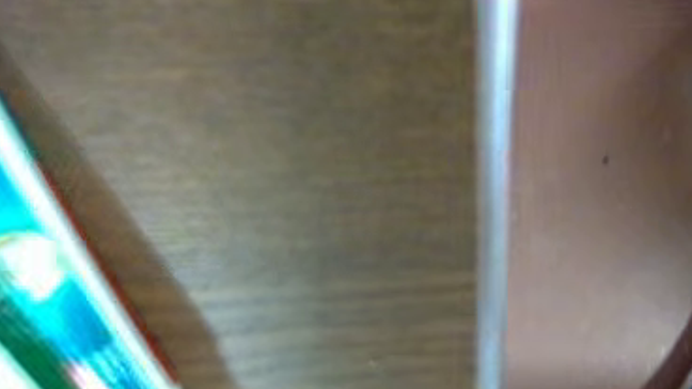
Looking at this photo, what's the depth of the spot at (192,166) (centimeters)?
18.8 centimeters
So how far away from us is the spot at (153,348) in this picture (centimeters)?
20.1 centimeters
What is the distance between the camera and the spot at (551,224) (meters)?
0.171 meters
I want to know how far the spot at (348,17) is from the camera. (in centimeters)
16.7 centimeters
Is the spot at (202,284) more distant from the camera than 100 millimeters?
Yes
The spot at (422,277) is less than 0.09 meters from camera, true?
No
